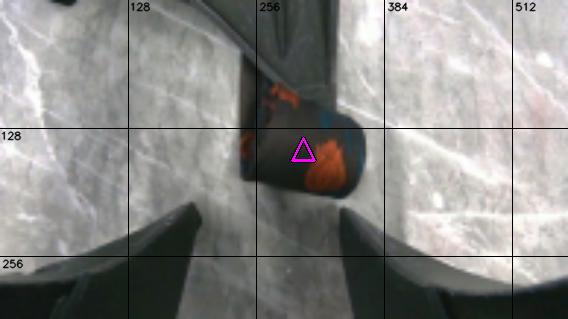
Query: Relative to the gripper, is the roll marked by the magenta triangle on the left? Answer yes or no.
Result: No.
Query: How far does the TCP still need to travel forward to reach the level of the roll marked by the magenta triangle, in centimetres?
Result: 0.7
